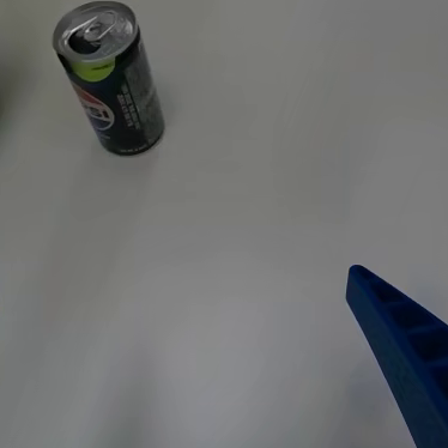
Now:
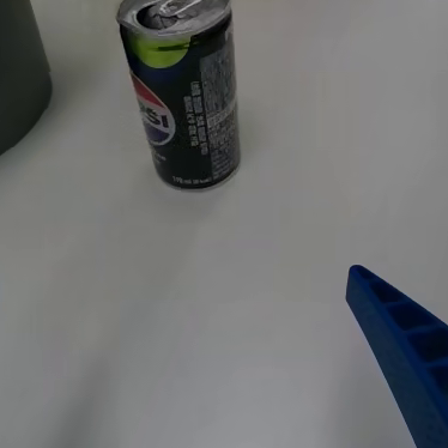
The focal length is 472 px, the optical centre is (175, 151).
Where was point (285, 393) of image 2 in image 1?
[226, 279]
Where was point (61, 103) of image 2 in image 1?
[5, 102]
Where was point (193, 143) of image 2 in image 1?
[129, 124]
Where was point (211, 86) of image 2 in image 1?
[135, 84]
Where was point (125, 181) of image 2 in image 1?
[79, 159]
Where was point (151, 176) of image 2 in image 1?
[98, 150]
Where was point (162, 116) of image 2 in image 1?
[103, 111]
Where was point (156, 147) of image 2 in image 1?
[100, 131]
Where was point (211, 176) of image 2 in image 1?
[146, 143]
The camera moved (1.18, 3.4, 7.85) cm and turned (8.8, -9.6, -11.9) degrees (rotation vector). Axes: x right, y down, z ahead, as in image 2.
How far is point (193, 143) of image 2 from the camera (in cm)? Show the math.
Match in image 1: (129, 124)
Lens distortion: small
With the camera's turn undone = (129, 124) rotated by (-8.8, 9.6, 11.9) degrees = (207, 196)
Disparity in y = 196 - 143 = 53 px
Pixels from centre = 196 - 151 = 45 px
Depth = (focal length * move down - pixels from centre * move ahead) / disparity = (472 * 3.4 - 45 * 7.85) / 53 = (1604.8 - 353.25) / 53 = 1251.55 / 53 = 23.6 cm
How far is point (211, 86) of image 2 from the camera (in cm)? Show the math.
Match in image 1: (135, 84)
Lens distortion: small
With the camera's turn undone = (135, 84) rotated by (-8.8, 9.6, 11.9) degrees = (221, 158)
Disparity in y = 158 - 86 = 72 px
Pixels from centre = 158 - 151 = 7 px
Depth = (focal length * move down - pixels from centre * move ahead) / disparity = (472 * 3.4 - 7 * 7.85) / 72 = (1604.8 - 54.95) / 72 = 1549.85 / 72 = 21.5 cm
